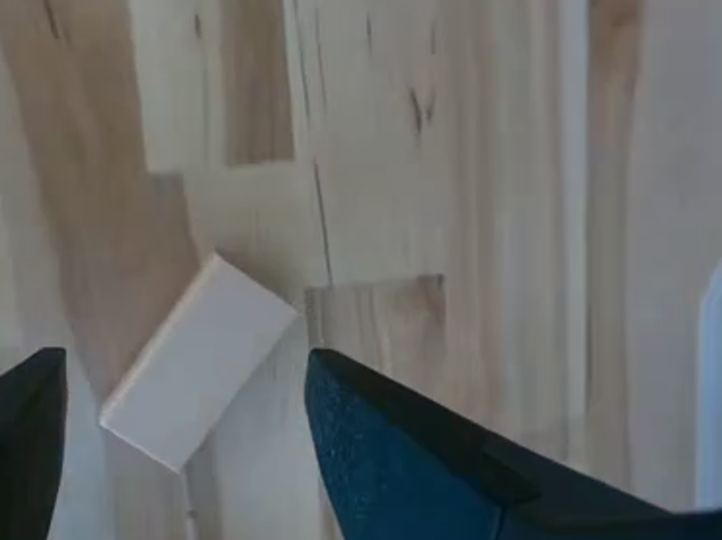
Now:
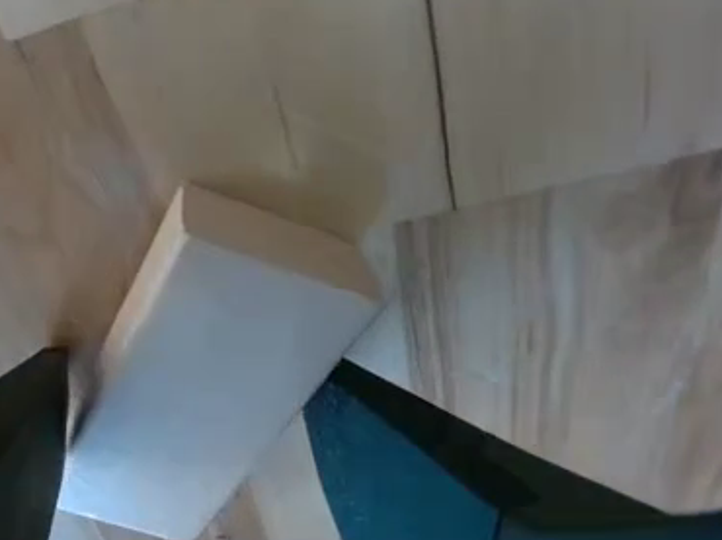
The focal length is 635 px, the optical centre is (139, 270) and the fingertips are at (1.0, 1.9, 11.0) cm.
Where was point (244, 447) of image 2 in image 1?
[215, 404]
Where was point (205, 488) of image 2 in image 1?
[189, 431]
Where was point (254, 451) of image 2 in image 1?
[220, 407]
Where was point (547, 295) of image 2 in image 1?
[376, 342]
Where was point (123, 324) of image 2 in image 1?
[175, 314]
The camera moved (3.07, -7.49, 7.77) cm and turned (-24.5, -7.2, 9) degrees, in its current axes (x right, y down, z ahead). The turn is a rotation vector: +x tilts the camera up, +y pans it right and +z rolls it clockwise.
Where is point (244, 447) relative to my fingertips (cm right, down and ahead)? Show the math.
Same point in image 1: (215, 404)
Lens distortion: small
Without the rotation = (215, 404) rotated by (24.5, 7.2, -9) degrees = (298, 108)
Parallax in y = 108 - 447 = -339 px
Pixels from centre = 108 - 270 = -162 px
Depth = (focal length * move down - pixels from centre * move ahead) / parallax = (635 * (-7.49) - (-162) * 7.77) / (-339) = (-4756.15 - (-1258.74)) / (-339) = -3497.41 / (-339) = 10.3 cm
Right of the camera = (x - centre x) * depth / focal length = (244 - 139) * 10.3 / 635 = 1.7 cm
Down from the camera = (y - centre y) * depth / focal length = (447 - 270) * 10.3 / 635 = 2.9 cm
Offset = (right, down, depth) - fingertips = (1.7, 2.9, 10.3) - (1.0, 1.9, 11.0) = (0.7, 1.0, -0.7) cm
Between the fingers? yes
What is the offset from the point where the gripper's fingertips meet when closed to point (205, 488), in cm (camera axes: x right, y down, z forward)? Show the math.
Same point in image 1: (189, 431)
Lens distortion: small
Without the rotation = (189, 431) rotated by (24.5, 7.2, -9) degrees = (274, 140)
Parallax in y = 140 - 488 = -348 px
Pixels from centre = 140 - 270 = -130 px
Depth = (focal length * move down - pixels from centre * move ahead) / parallax = (635 * (-7.49) - (-130) * 7.77) / (-348) = (-4756.15 - (-1010.1)) / (-348) = -3746.05 / (-348) = 10.8 cm
Right of the camera = (x - centre x) * depth / focal length = (205 - 139) * 10.8 / 635 = 1.1 cm
Down from the camera = (y - centre y) * depth / focal length = (488 - 270) * 10.8 / 635 = 3.7 cm
Offset = (right, down, depth) - fingertips = (1.1, 3.7, 10.8) - (1.0, 1.9, 11.0) = (0.1, 1.8, -0.2) cm
Between the fingers? maybe
